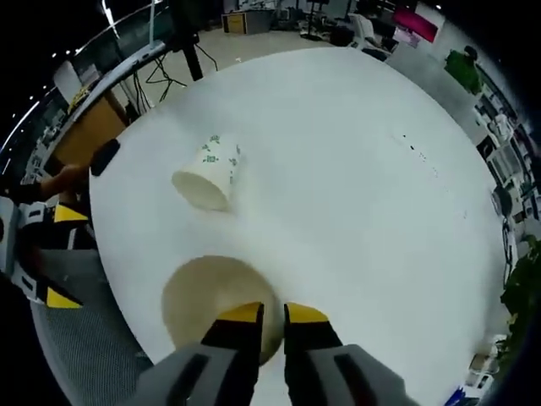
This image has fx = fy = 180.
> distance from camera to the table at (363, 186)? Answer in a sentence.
Its depth is about 23.2 centimetres.
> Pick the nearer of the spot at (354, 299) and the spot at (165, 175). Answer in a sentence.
That would be the spot at (354, 299).
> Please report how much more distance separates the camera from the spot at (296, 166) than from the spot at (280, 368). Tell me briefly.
Estimated 8.6 centimetres.
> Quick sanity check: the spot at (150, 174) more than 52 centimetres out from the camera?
No
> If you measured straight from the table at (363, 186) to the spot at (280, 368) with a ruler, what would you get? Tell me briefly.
About 26.8 centimetres.
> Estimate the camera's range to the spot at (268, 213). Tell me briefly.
Maybe 21.8 centimetres.
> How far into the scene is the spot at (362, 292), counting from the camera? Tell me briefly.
18.5 centimetres or so.
